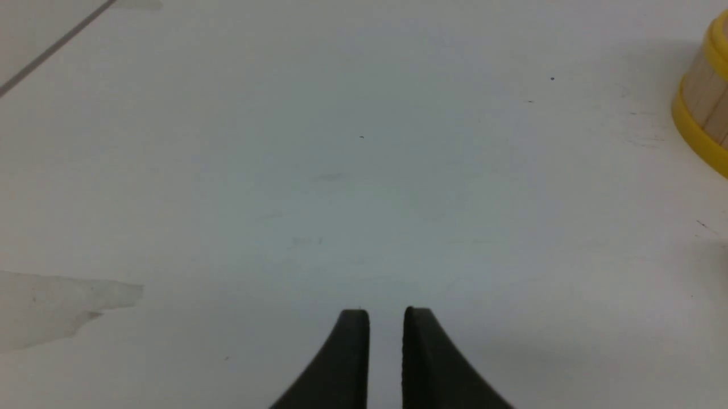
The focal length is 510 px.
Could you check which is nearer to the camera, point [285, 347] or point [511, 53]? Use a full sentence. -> Looking at point [285, 347] and point [511, 53], what sits nearer the lens is point [285, 347].
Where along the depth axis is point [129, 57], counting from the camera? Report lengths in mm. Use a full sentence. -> From the lens, point [129, 57] is about 421 mm away.
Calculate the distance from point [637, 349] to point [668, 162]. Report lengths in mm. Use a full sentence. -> The segment joining point [637, 349] and point [668, 162] has a length of 170 mm.
